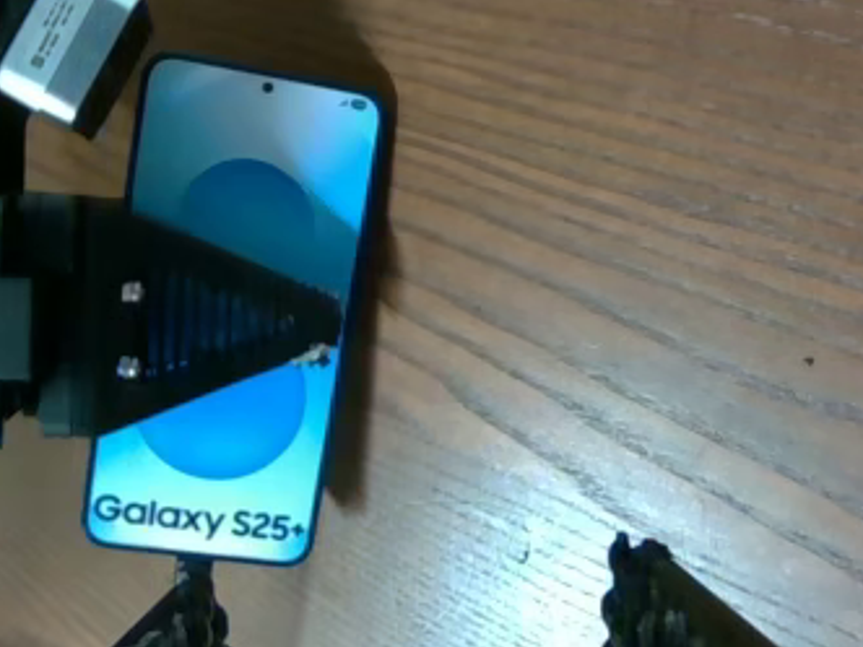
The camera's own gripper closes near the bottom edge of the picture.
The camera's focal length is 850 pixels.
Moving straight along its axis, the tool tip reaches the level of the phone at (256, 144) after 19 centimetres.
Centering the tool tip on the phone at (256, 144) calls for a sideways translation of 4 centimetres left.
